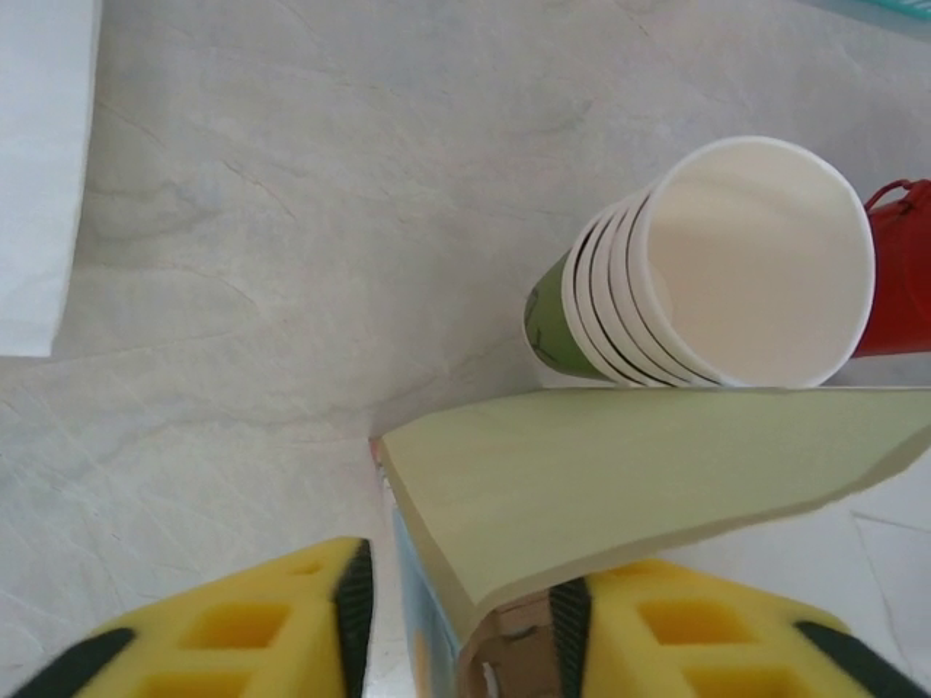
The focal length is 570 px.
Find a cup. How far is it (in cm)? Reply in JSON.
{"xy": [745, 261], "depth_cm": 22.9}
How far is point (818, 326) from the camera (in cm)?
20.0
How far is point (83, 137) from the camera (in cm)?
25.8
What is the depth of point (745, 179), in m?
0.201
